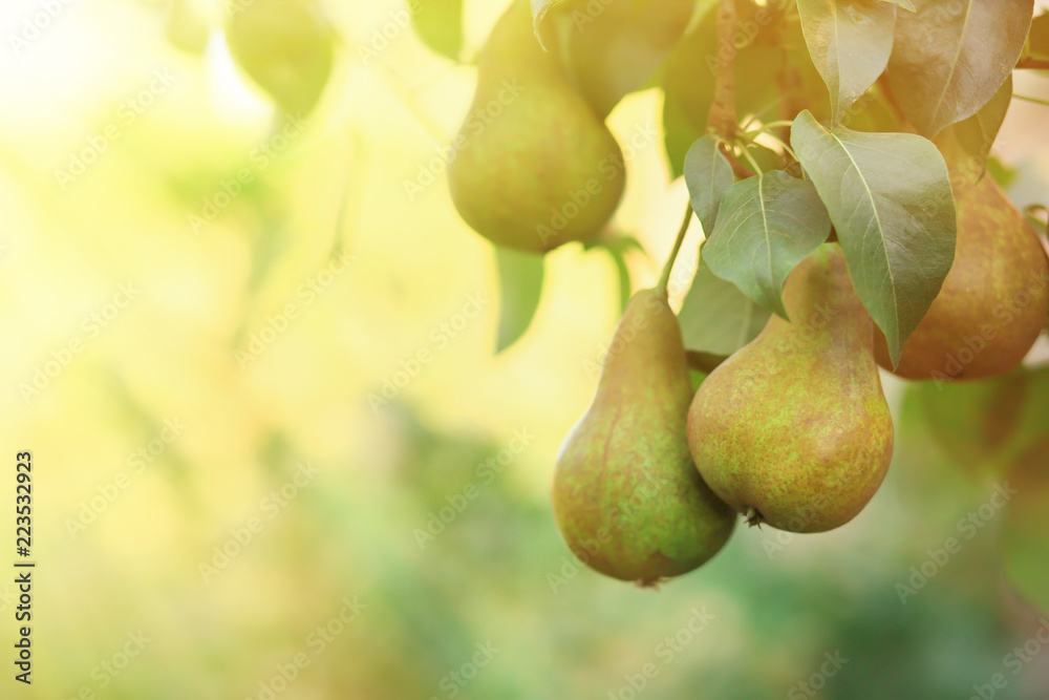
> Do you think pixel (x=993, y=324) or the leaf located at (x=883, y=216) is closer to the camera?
leaf located at (x=883, y=216)
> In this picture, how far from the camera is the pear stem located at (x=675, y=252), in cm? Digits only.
45.3
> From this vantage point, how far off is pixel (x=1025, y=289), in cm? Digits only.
45.2
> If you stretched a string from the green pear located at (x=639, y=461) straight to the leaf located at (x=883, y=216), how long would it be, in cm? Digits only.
13.2
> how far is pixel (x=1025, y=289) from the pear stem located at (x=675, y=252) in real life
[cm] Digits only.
13.6
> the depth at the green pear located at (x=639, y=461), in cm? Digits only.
43.8
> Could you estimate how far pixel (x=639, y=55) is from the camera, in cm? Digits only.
46.5
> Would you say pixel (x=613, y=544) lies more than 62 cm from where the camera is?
no
